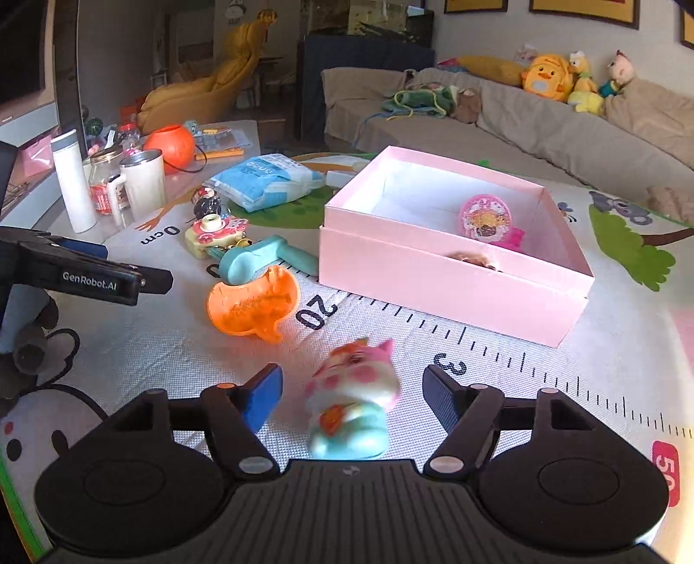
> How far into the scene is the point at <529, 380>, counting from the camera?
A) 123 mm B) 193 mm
B)
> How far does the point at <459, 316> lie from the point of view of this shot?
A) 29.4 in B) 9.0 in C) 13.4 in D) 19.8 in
B)
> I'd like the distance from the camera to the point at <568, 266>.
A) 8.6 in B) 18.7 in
A)
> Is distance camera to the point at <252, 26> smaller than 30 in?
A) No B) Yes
A)
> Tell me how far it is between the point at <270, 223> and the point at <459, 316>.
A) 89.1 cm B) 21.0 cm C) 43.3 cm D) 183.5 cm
B)
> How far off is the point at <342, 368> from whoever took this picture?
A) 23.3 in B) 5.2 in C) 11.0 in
B)
